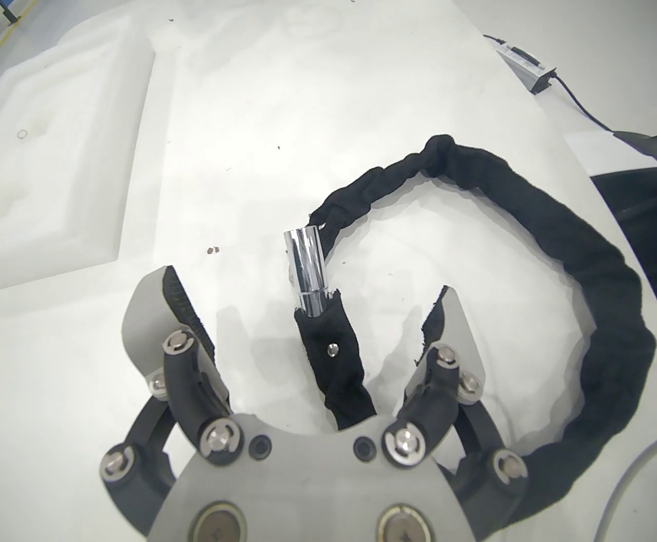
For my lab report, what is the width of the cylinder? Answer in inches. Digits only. 0.7
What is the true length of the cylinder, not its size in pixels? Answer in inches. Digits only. 1.9
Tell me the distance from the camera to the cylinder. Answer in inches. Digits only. 5.2
